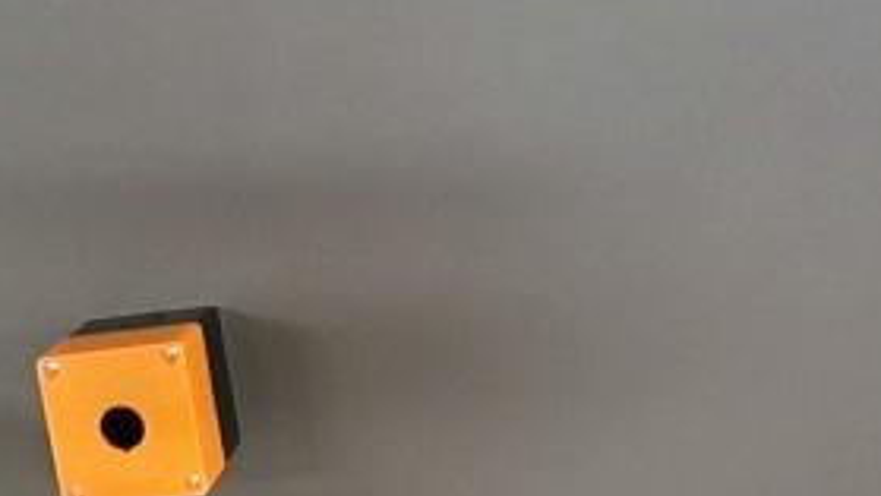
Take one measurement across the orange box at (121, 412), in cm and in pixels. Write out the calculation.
Actual size ≈ 9.0 cm
Endpoints: (44, 422), (232, 398)
Size in pixels = sqrt((232 - 44)^2 + (422 - 398)^2) = 190 px
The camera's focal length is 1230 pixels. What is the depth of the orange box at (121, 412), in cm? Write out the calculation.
Depth = focal length * actual size / size in pixels = 1230 * 9.0 / 190 = 58.3 cm
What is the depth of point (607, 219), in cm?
62.7
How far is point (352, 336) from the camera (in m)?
0.640
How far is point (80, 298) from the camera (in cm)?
64.0
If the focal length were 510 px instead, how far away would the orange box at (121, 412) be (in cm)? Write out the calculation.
Depth = focal length * actual size / size in pixels = 510 * 9.0 / 190 = 24.2 cm
